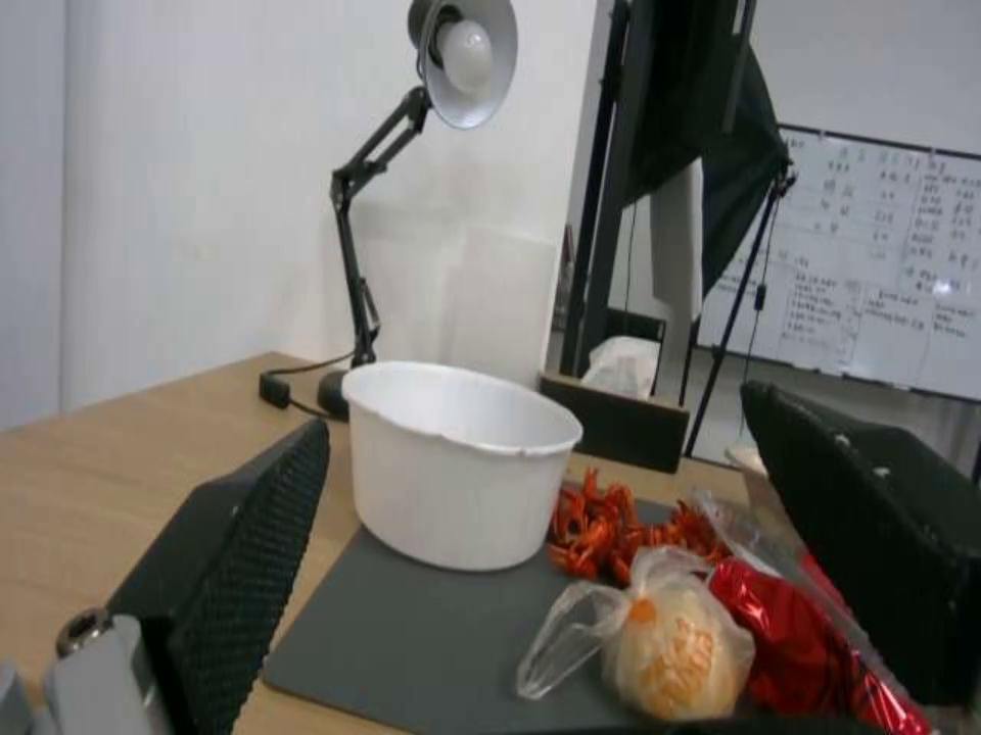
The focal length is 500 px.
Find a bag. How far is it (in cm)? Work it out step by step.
Location: (675, 651)
Edges: (548, 614), (753, 645)
Size in the image = sqrt((753 - 548)^2 + (645 - 614)^2) = 207 px
Physical size: about 12.4 cm
Distance from the camera = focal length * physical size / size in the image = 500 * 12.4 / 207 = 30.0 cm
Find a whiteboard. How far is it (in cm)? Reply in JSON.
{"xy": [870, 261], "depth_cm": 241.0}
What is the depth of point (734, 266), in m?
2.487
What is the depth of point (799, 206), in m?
2.404
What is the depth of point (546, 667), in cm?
29.6
